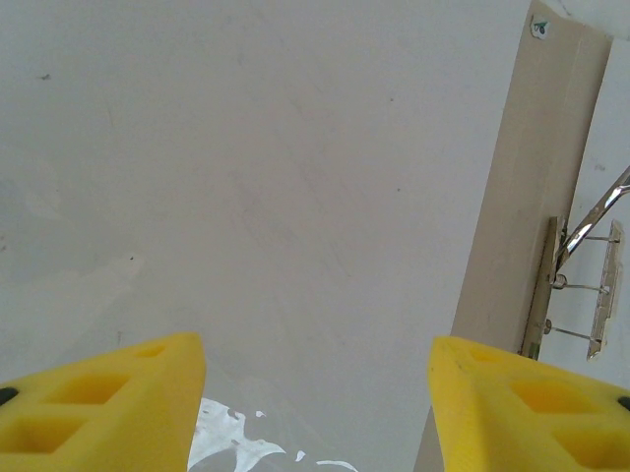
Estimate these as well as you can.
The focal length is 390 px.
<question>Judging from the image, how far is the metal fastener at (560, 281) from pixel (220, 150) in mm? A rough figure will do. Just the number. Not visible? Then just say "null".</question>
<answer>190</answer>
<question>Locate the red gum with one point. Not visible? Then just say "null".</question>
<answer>null</answer>
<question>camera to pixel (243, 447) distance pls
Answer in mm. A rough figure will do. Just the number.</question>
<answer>155</answer>
